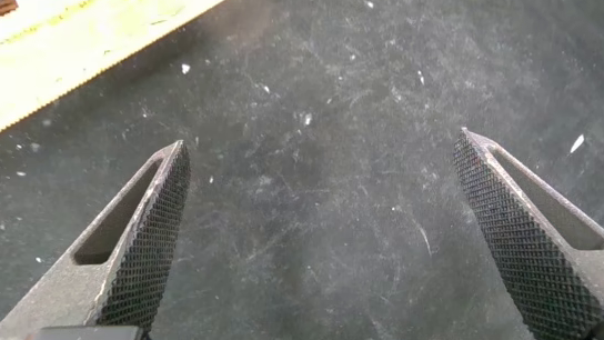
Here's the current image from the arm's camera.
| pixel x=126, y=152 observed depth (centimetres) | 22 |
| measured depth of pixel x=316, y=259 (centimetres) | 22 |
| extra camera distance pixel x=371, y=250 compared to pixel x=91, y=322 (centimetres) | 17 |
